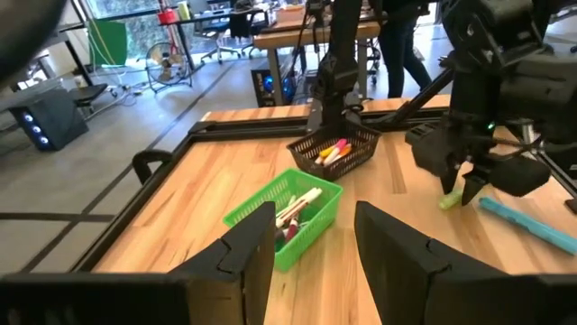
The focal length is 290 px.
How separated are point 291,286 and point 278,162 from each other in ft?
0.974

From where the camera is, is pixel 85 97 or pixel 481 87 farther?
pixel 85 97

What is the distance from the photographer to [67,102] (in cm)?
310.4

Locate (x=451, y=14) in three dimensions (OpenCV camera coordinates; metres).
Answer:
(0.183, -0.171, 0.329)

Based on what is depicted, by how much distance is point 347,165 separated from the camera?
54.6cm

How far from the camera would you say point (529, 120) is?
1.044 ft

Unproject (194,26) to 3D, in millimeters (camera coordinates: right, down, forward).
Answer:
(-1479, -2131, 4461)

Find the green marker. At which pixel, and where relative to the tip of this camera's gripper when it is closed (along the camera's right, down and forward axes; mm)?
[450, 200], offset (236, 35, 337)

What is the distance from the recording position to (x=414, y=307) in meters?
0.066

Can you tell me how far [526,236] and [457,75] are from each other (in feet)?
0.771

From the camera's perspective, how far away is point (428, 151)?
383mm

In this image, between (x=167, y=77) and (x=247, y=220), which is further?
(x=167, y=77)

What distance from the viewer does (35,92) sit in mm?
2949

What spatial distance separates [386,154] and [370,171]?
0.065 m

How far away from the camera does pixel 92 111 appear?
3.775 metres

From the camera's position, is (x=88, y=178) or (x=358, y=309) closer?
(x=358, y=309)

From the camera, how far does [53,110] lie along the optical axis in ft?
9.709

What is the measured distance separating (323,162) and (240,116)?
365 millimetres
